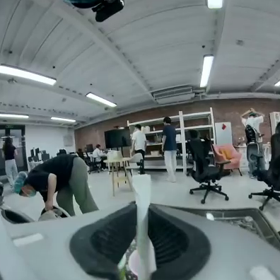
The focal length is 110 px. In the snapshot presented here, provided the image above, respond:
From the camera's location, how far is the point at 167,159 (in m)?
2.619

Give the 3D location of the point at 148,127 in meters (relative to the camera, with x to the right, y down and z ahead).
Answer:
(0.298, -0.460, 3.928)

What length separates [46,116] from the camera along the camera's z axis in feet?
13.572

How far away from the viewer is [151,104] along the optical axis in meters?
4.441

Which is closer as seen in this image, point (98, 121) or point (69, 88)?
point (69, 88)

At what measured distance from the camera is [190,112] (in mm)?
3790

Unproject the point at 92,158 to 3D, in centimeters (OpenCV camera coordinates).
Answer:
(-212.6, 78.3, 453.6)

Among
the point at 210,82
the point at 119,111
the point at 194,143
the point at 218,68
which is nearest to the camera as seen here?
the point at 194,143

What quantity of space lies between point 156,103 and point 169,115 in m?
0.774

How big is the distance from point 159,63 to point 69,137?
5683 mm

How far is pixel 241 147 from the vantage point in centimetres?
267.9

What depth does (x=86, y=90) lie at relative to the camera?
3.156 m

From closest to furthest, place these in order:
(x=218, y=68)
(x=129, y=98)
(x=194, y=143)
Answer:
1. (x=194, y=143)
2. (x=218, y=68)
3. (x=129, y=98)

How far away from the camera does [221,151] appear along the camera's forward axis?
255.9cm

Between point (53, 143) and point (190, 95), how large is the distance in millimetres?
6699

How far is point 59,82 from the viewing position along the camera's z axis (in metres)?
2.414

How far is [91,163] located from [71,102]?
106.83 inches

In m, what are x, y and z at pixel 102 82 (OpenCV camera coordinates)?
(-1.107, -1.715, 2.911)

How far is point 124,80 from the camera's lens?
3010mm

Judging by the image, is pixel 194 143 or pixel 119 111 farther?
pixel 119 111

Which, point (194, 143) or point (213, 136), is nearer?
point (194, 143)

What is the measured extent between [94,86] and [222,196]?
13.787ft

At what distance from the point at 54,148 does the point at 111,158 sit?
4.842 m
